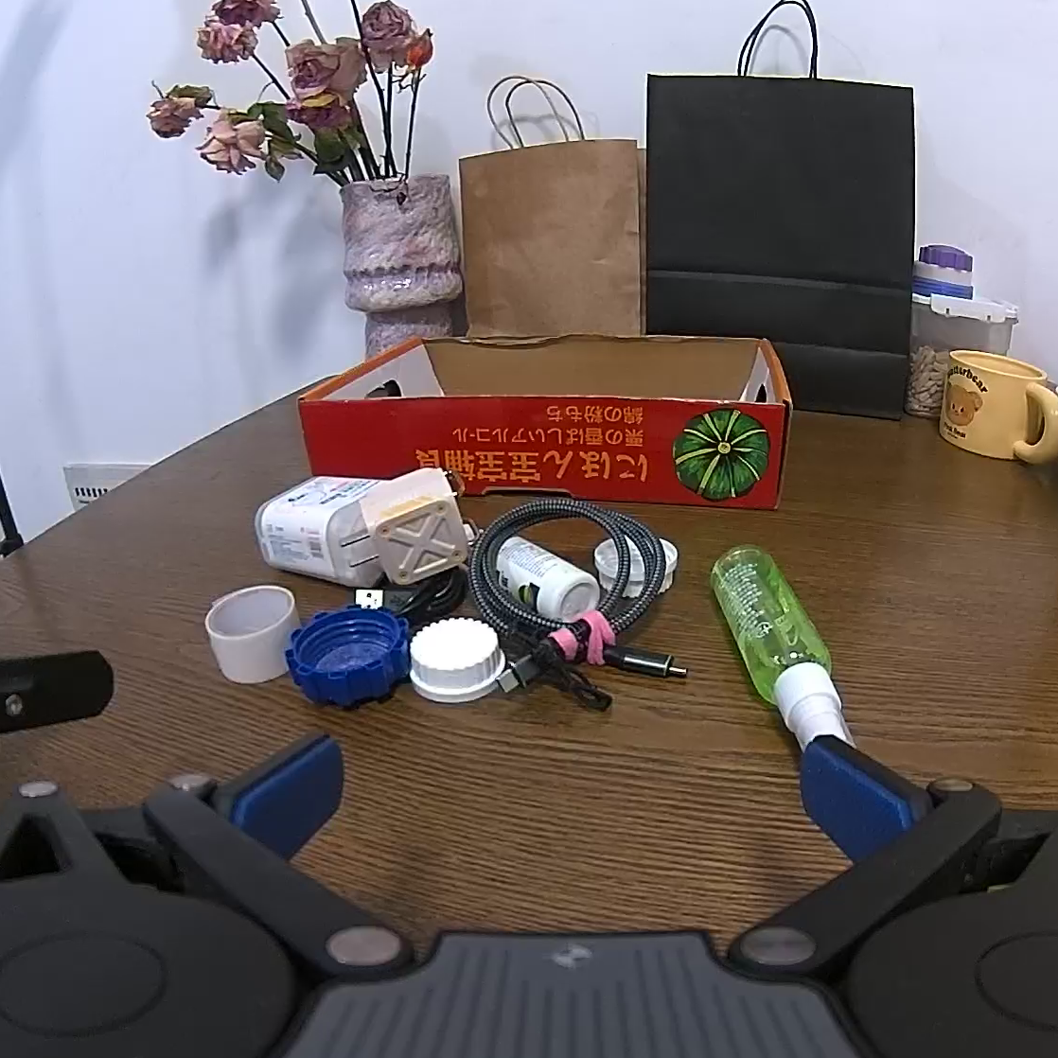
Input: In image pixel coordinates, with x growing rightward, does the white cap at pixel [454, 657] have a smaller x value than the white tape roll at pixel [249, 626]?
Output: no
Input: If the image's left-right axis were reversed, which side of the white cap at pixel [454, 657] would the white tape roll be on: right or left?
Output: right
